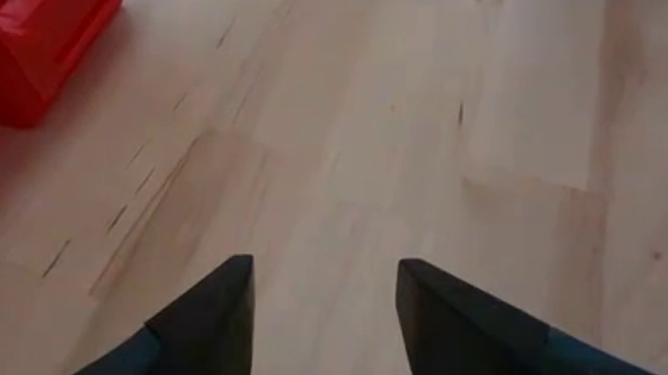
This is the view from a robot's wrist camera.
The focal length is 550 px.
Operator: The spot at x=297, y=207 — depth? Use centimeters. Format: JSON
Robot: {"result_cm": 18.2}
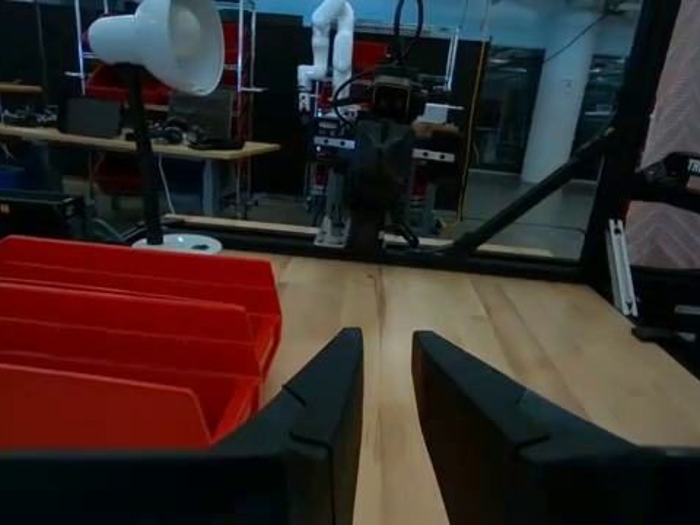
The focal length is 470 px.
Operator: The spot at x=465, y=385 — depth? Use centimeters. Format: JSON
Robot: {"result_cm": 7.5}
